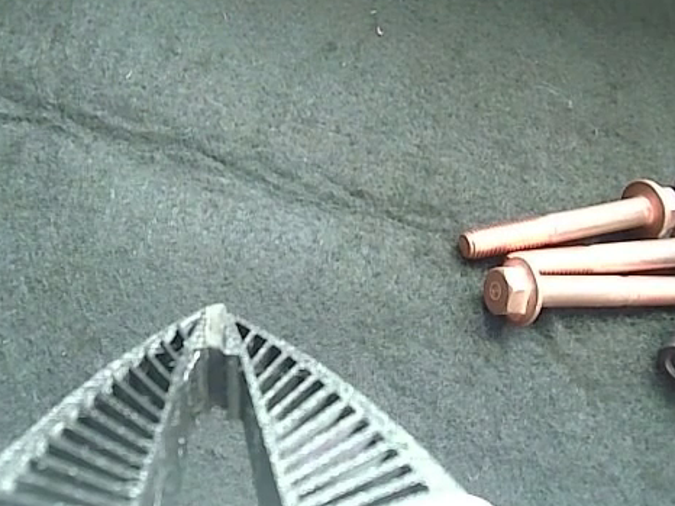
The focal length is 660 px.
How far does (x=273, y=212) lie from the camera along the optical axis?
188 millimetres

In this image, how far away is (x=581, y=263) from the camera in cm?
20.8

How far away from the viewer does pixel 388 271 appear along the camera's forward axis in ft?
0.638

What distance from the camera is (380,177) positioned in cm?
20.5

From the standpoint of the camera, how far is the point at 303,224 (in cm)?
19.0

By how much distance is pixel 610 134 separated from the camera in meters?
0.244

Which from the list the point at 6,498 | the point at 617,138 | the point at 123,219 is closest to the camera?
the point at 6,498

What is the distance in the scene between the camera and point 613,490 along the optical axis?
0.625ft

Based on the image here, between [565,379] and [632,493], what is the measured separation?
3.4 cm

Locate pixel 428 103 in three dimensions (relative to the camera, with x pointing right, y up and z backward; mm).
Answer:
(30, 50, -223)

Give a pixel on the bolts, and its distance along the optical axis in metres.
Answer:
[597,254], 0.211 metres

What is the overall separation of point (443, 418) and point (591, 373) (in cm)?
5.1

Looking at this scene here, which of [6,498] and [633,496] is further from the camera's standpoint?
[633,496]

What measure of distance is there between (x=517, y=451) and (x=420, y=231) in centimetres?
6.7

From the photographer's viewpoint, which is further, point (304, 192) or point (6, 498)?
point (304, 192)

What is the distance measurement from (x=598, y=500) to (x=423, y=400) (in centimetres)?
5.4

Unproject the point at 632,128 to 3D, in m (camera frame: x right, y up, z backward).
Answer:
(0.106, 0.045, -0.249)

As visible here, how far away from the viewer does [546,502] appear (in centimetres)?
18.3
